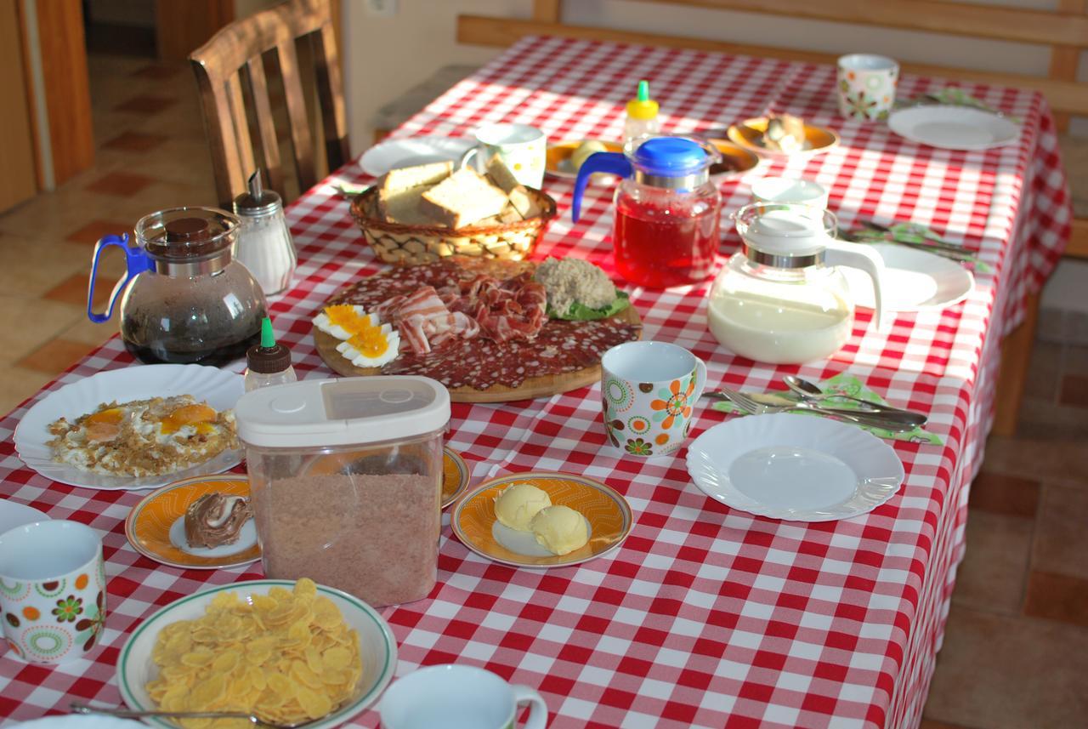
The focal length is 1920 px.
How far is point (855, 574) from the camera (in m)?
1.614
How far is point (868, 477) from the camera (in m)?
1.727
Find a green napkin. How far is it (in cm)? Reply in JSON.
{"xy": [852, 390], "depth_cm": 186.3}
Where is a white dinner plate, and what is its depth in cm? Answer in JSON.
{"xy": [124, 393], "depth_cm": 181.8}
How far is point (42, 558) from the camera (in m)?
1.527
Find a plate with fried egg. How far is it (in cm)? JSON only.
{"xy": [135, 428], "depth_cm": 172.7}
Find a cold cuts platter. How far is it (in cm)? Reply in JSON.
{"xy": [473, 332], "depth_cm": 190.9}
